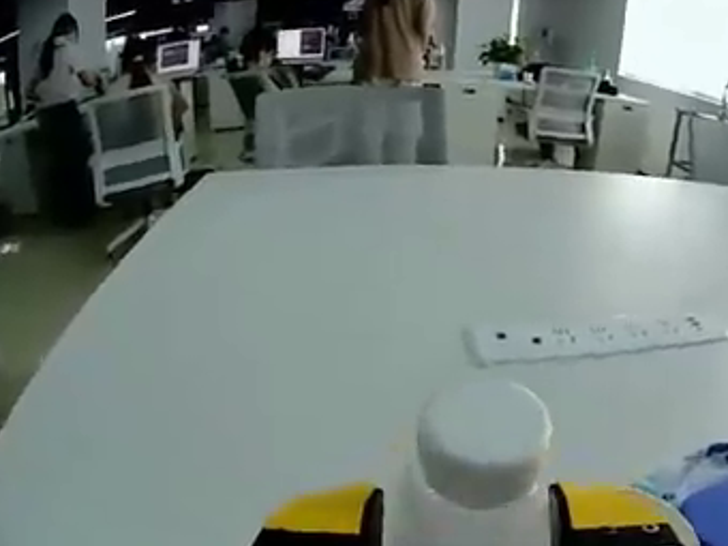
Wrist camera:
What distance separates pixel (148, 110) from the camera?
1: 158 inches
2: 113 inches
3: 222 inches
4: 80 inches
4

Of pixel (189, 377) and pixel (367, 538), which sits deeper in the scene?
1: pixel (189, 377)
2: pixel (367, 538)
1

depth from camera for pixel (699, 176)
1: 42 inches
2: 24 inches
3: 8 inches
4: 14 inches
1

Compare pixel (230, 356) with pixel (568, 153): which one is closer to the camera?
1: pixel (568, 153)
2: pixel (230, 356)
2

I want to know how far pixel (519, 536) is from the camera.
1: 4 inches
2: 2 inches
1

